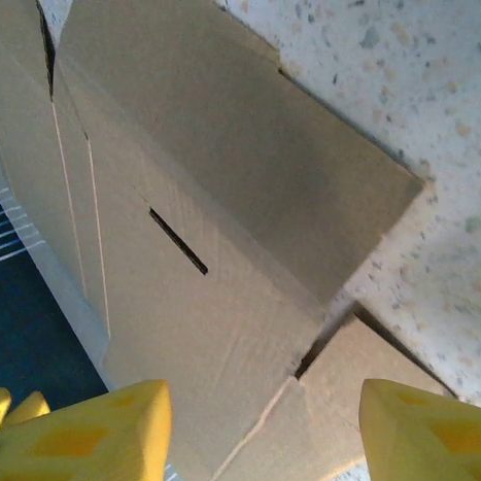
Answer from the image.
left/right distance from the fingertips to the box at x=208, y=205
Answer in mm. A rough figure will do. Just the number. Use signs: + is right. -21
Give the along-axis distance from the fingertip plane to the box at x=208, y=205. Answer in mm. A rough figure will do. Just the number. 80
